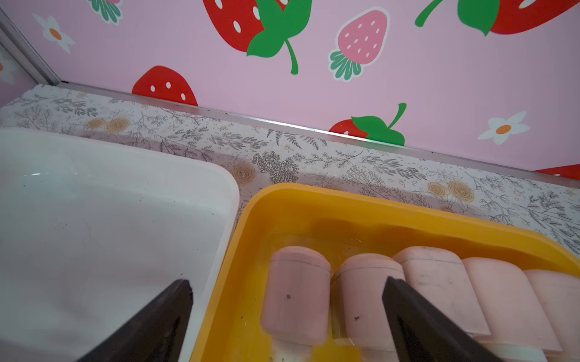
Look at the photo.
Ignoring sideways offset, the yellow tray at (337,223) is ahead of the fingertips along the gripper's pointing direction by 14.9 centimetres.
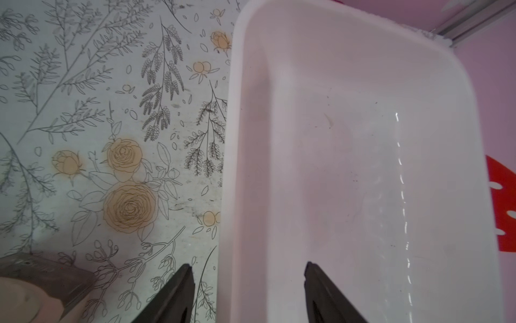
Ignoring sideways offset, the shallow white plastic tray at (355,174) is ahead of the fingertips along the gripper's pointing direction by 12.5 centimetres.
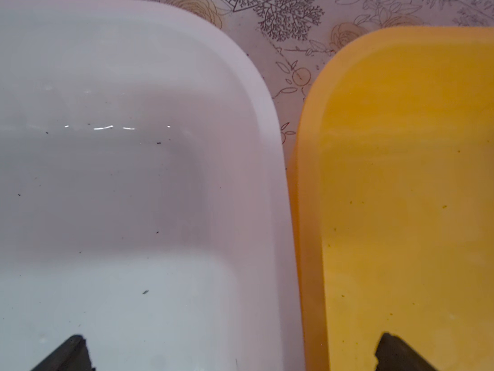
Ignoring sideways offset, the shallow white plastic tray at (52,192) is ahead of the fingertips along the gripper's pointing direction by 7.7 centimetres.
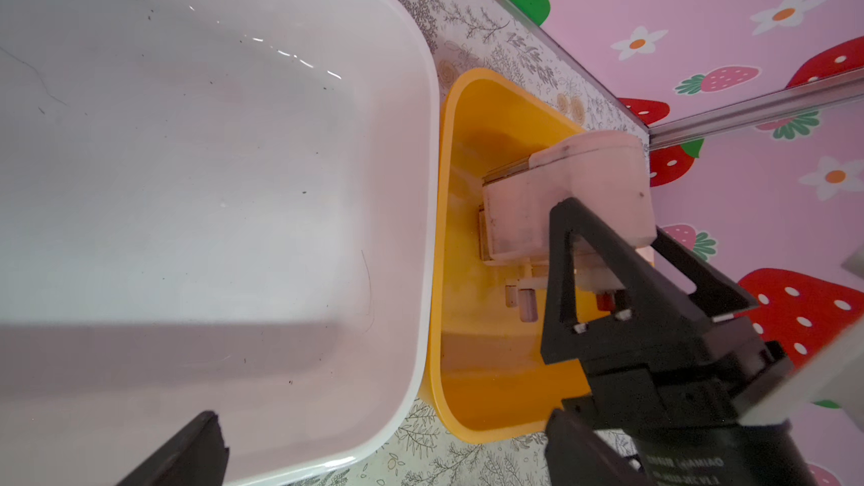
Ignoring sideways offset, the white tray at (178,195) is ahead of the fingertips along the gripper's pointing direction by 12.1 centimetres.
